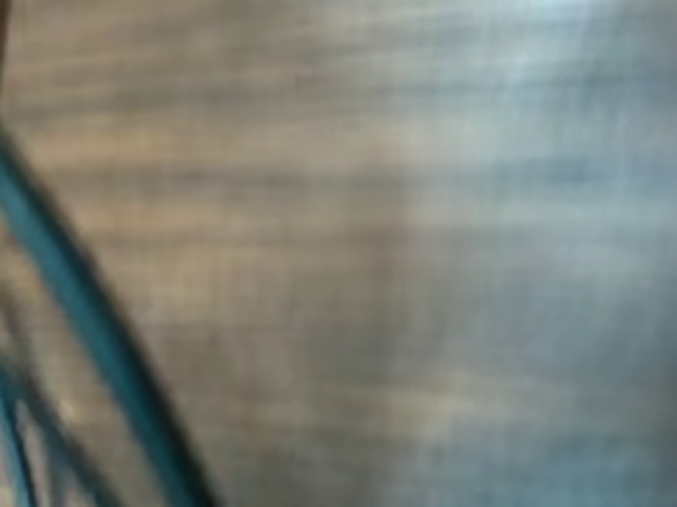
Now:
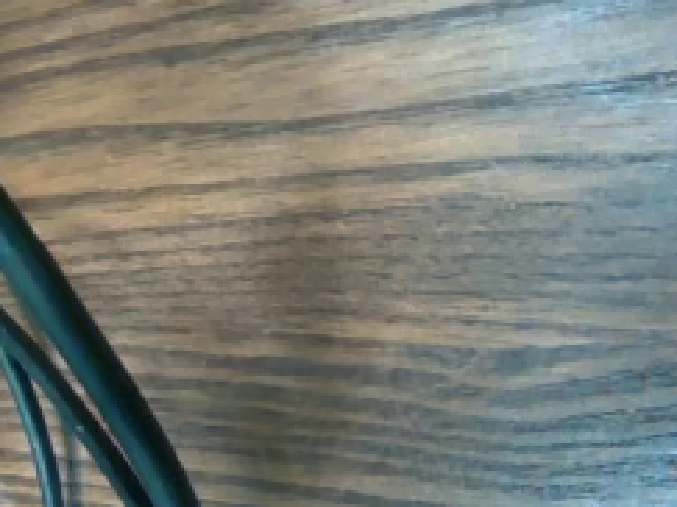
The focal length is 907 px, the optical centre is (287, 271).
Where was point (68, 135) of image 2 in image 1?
[92, 174]
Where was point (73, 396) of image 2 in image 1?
[77, 448]
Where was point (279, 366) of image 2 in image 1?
[303, 434]
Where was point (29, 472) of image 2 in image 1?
out of view
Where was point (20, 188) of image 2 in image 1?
hidden
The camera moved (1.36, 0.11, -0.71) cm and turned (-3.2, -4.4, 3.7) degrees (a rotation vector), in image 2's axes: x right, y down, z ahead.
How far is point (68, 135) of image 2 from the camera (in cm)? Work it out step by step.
In image 1: (92, 174)
Lens distortion: small
Without the rotation = (92, 174) rotated by (3.2, 4.4, -3.7) degrees = (155, 135)
Parallax in x = 155 - 68 = 87 px
Pixels from centre = 155 - 287 = -132 px
Depth = (focal length × move right - pixels from centre × move ahead) / parallax = (907 × 1.36 - (-132) × (-0.71)) / 87 = (1233.52 - 93.72) / 87 = 1139.8 / 87 = 13.1 cm
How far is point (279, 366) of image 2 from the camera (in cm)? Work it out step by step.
In image 1: (303, 434)
Lens distortion: small
Without the rotation = (303, 434) rotated by (3.2, 4.4, -3.7) degrees = (381, 379)
Parallax in x = 381 - 279 = 102 px
Pixels from centre = 381 - 287 = 94 px
Depth = (focal length × move right - pixels from centre × move ahead) / parallax = (907 × 1.36 - 94 × (-0.71)) / 102 = (1233.52 - (-66.74)) / 102 = 1300.26 / 102 = 12.7 cm
